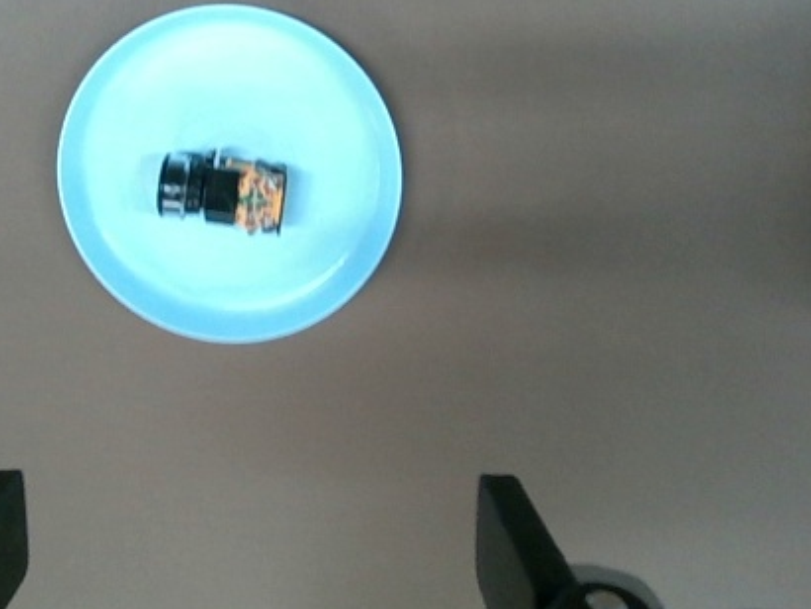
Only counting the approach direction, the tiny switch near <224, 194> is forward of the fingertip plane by 24.3cm.
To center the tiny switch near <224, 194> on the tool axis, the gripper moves 2.9cm left and 5.7cm up.
